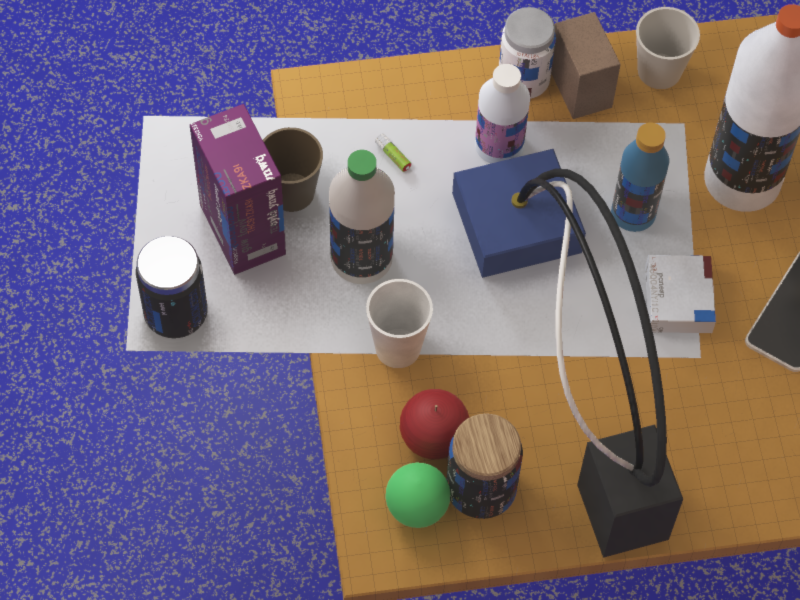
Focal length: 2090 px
The 3D distance between the point at x=721, y=16 and the jar at x=529, y=47 comes to 3.6 feet.
Measured from the camera, the point at x=191, y=332 is 7.4 feet away.
Looking through the camera, the cup at x=399, y=321 is about 7.4 feet away.
The depth of the jar at x=529, y=47 is 7.6 feet.
Straight-line distance, the bottle at x=361, y=220 to the box at x=239, y=188: 0.4 feet.
